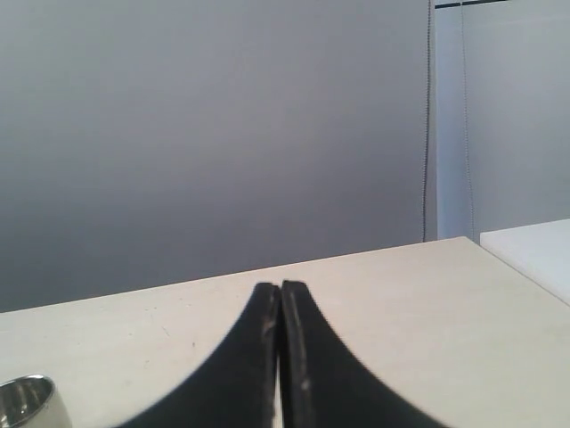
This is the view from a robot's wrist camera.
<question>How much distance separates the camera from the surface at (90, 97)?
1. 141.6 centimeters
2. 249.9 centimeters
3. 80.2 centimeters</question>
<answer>3</answer>
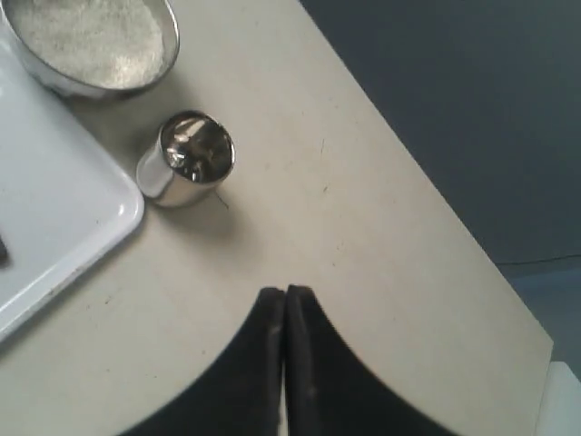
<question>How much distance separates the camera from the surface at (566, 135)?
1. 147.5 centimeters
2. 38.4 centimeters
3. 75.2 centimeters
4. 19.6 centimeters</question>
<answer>3</answer>
